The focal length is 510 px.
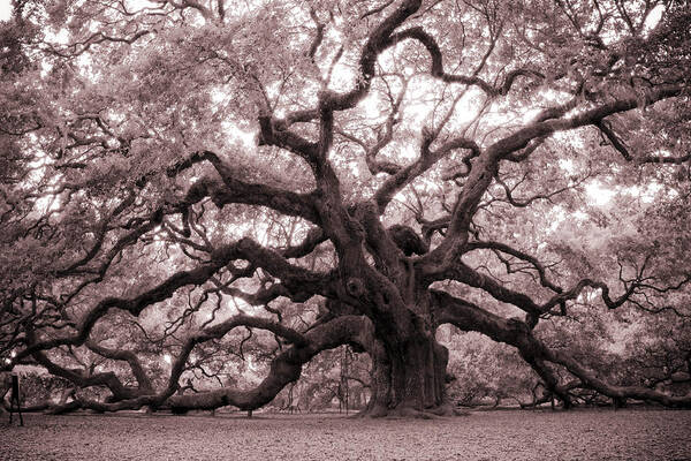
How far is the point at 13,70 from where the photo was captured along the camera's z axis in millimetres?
8727

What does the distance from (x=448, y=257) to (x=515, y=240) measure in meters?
5.19

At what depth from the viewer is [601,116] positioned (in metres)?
8.99

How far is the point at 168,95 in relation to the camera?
7090mm

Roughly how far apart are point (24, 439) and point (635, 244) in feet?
45.5

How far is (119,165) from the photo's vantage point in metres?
8.55

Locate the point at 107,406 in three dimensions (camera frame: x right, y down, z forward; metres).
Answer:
(-6.22, 4.59, 13.31)

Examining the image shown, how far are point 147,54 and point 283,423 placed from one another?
23.5 ft

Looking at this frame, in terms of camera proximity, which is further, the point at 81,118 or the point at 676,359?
the point at 676,359

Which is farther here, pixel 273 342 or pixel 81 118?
pixel 273 342

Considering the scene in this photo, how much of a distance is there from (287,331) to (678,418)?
7.60 metres

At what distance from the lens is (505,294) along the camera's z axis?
1234 cm

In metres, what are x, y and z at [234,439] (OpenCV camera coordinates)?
(-1.46, 2.74, 6.67)

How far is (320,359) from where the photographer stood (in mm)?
18422

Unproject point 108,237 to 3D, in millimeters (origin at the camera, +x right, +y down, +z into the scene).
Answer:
(-5956, 188, 12812)

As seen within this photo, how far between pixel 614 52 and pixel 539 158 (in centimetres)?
682

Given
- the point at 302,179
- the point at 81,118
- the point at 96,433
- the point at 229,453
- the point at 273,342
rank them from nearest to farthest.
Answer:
1. the point at 229,453
2. the point at 96,433
3. the point at 81,118
4. the point at 302,179
5. the point at 273,342

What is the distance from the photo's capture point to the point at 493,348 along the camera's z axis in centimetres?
1709

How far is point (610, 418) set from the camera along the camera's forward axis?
31.2ft

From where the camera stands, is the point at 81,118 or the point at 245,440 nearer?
the point at 245,440

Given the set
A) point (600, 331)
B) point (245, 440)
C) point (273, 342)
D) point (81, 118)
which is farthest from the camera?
point (273, 342)

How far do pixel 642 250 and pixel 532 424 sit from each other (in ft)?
23.9

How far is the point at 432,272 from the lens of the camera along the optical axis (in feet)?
35.5
